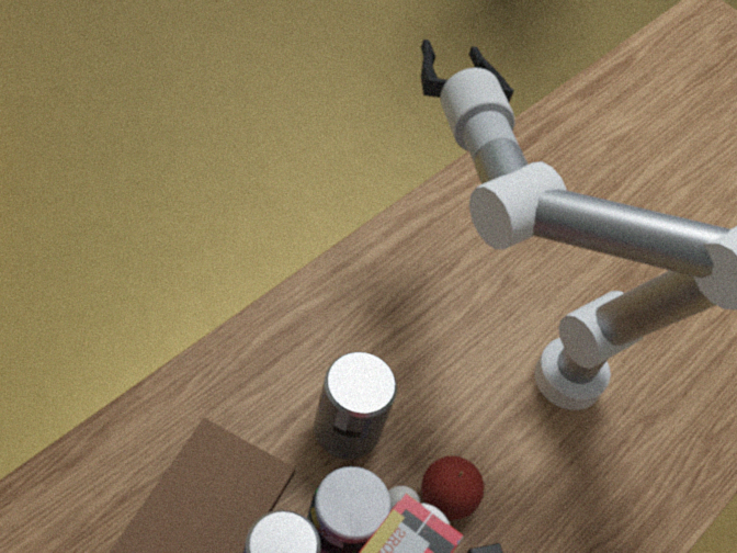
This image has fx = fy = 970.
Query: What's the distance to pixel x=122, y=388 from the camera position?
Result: 179.3 cm
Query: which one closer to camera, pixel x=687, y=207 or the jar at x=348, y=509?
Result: The jar at x=348, y=509
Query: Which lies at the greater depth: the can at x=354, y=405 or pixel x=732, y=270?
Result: The can at x=354, y=405
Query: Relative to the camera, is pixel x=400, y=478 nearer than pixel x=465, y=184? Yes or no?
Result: Yes
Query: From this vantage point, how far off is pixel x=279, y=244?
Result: 203.4 cm
